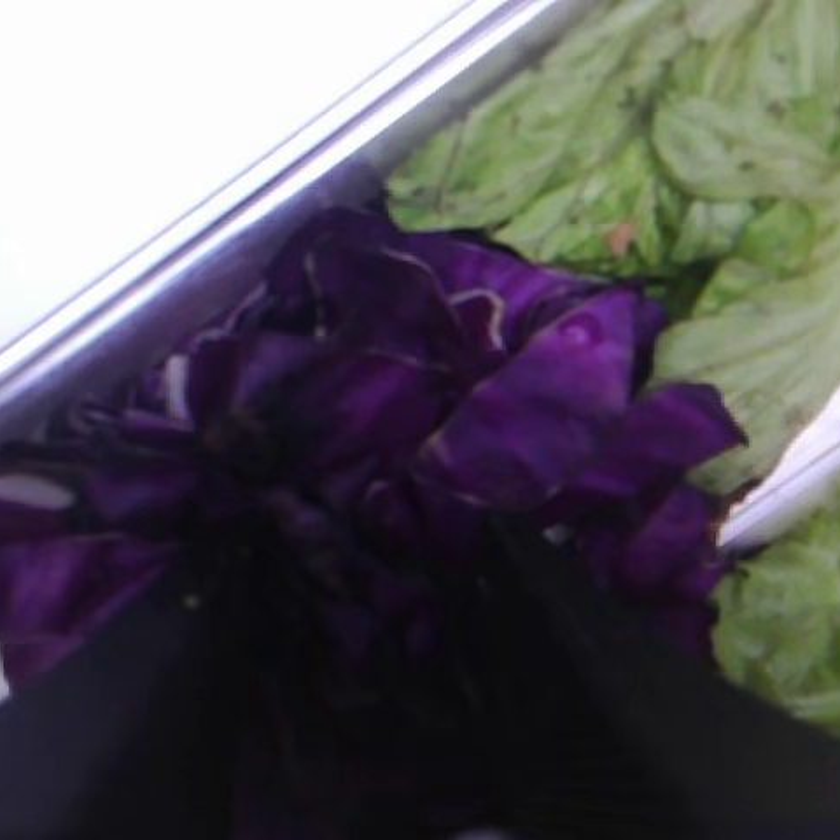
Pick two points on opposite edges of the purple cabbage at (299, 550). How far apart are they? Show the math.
Real size ≈ 7.1 cm
Opposite edges: (164, 365), (473, 788)
Size in pixels = √((473 − 164)² + (788 − 365)²) = 524 px
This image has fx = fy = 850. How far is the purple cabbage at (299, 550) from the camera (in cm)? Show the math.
Depth = focal length × real size / size in pixels = 850 × 7.1 / 524 = 11.5 cm
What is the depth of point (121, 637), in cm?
8.5
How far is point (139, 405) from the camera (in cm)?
11.3
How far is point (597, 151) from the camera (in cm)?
12.0
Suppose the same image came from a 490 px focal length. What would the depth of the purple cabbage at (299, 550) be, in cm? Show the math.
Depth = focal length × real size / size in pixels = 490 × 7.1 / 524 = 6.6 cm
